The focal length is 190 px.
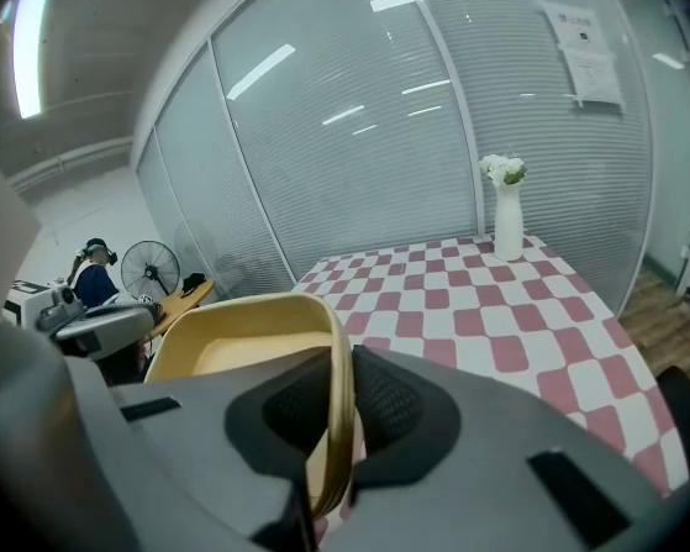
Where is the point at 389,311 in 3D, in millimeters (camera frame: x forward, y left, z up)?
(490, -119, -98)

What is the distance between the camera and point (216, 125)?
0.788m

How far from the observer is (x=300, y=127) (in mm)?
685

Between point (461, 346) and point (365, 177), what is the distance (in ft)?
2.330

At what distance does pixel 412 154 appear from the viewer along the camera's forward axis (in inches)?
23.95

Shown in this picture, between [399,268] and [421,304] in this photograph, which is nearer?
[421,304]

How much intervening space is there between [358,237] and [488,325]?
0.684 m

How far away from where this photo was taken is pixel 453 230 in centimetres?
70.8

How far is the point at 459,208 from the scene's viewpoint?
0.651 m

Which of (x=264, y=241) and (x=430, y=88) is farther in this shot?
(x=264, y=241)

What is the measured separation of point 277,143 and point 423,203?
76.7cm

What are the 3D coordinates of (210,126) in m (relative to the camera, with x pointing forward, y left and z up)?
(0.804, 0.871, 0.913)

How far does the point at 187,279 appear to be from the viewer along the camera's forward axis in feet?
4.749

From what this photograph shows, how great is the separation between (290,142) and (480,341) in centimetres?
103.0

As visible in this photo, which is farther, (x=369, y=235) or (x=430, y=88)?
(x=369, y=235)

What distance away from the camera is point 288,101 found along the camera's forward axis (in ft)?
2.055

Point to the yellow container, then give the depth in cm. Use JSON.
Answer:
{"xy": [245, 335], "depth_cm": 15.6}

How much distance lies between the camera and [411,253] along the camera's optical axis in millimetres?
725
